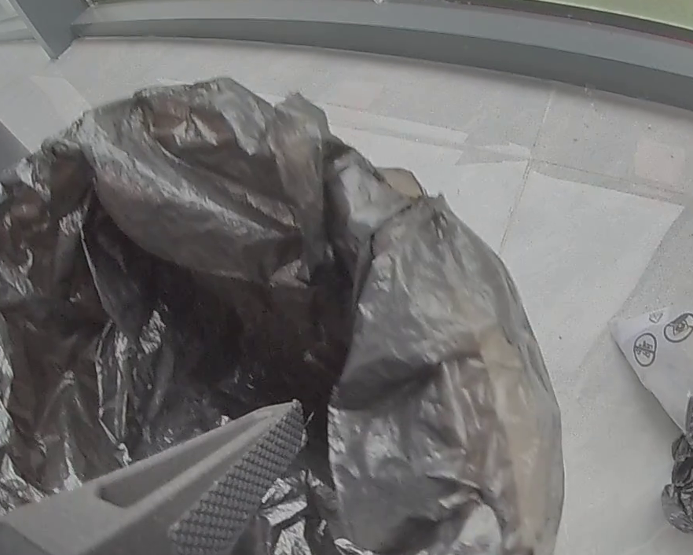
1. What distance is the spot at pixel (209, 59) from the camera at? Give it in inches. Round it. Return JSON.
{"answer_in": 24}
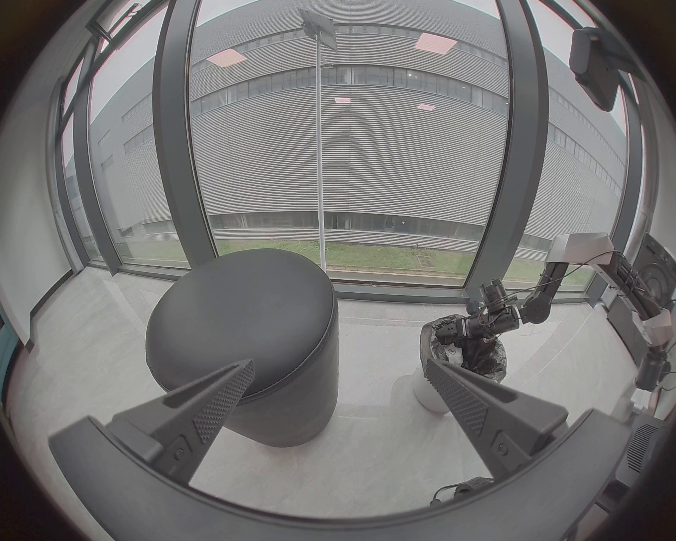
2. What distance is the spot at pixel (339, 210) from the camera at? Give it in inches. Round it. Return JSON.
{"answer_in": 28}
